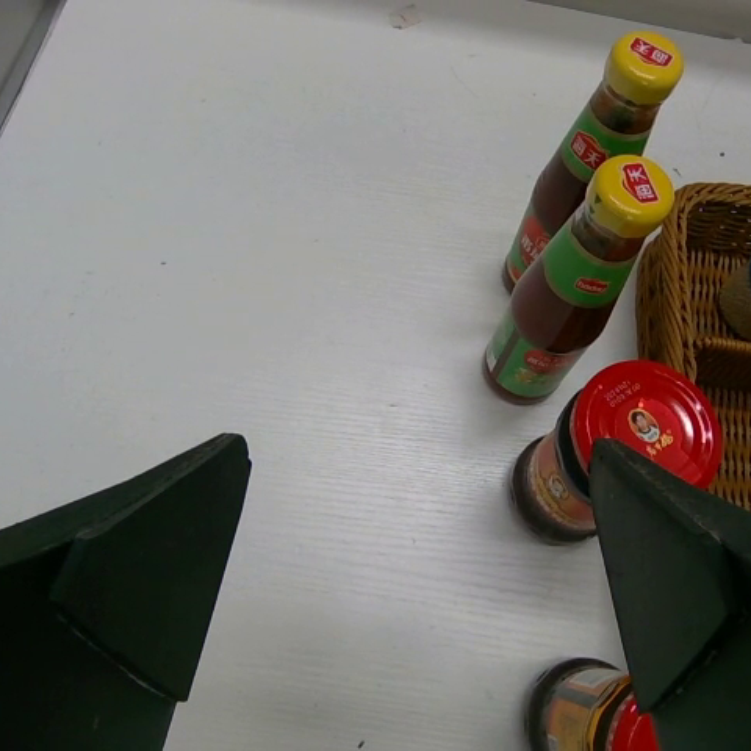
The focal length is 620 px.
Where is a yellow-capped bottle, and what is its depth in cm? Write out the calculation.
Location: (562, 304)
Edges: (542, 254), (613, 304)
Apparent size = sqrt((613 - 542)^2 + (304 - 254)^2) = 87 px
Actual size ≈ 4.1 cm
Distance = focal length * actual size / apparent size = 620 * 4.1 / 87 = 29.2 cm
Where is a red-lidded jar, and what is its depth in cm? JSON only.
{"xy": [639, 402], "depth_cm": 26.5}
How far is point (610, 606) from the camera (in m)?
0.361
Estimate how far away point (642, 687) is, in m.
0.111
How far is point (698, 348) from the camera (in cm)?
37.1
